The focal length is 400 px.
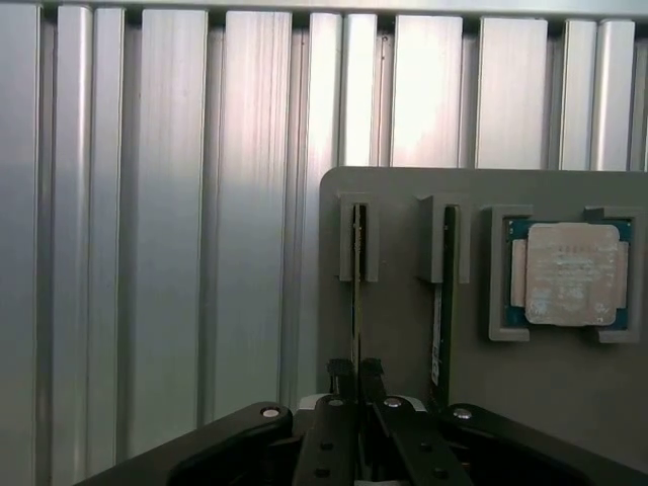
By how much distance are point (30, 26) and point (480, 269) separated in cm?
24.0

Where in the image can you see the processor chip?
(571, 272)

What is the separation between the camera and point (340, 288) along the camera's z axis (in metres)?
0.18

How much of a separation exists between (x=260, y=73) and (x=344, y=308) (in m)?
0.12

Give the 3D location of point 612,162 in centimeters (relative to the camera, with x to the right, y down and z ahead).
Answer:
(13.6, -4.0, 18.5)

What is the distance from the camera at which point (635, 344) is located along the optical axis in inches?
7.03

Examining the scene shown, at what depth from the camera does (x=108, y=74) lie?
19.0cm

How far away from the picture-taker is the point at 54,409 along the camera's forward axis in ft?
0.64

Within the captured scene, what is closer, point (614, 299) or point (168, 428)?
point (614, 299)

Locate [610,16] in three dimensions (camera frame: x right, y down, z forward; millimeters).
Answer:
(135, -108, 185)

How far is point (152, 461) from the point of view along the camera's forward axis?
3.13 inches

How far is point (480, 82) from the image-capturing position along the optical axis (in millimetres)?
185

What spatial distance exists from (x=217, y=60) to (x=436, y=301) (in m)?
0.15

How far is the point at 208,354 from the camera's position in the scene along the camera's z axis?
19.2 centimetres

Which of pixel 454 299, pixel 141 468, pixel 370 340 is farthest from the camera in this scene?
pixel 370 340

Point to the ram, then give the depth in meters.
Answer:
(356, 294), 0.161 meters

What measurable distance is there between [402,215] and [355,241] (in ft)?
0.11

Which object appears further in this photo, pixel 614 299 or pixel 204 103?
pixel 204 103

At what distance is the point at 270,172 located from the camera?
189 mm
